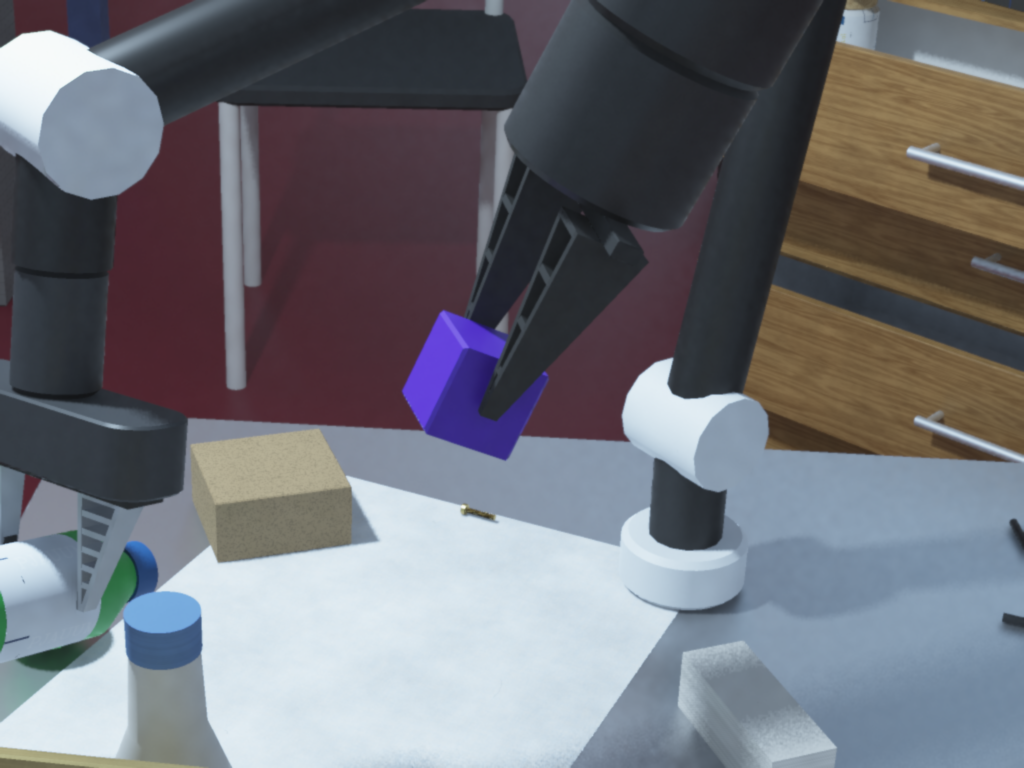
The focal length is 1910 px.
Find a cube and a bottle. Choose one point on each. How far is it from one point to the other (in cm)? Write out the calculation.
Cube: pixel (463, 386), depth ~ 63.6 cm
Bottle: pixel (53, 593), depth ~ 89.7 cm
Gap in the image plane ~ 22.1 cm
Depth gap = 89.7 - 63.6 = 26.1 cm
Total distance = sqrt(gap in the image plane**2 + depth gap**2) = sqrt(22.1**2 + 26.1**2) = 34.2 cm
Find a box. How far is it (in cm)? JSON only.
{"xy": [270, 495], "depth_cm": 120.8}
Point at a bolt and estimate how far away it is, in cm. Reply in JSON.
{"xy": [476, 512], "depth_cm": 127.7}
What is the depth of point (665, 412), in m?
1.150
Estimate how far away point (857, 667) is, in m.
1.139
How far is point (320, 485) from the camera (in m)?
1.222
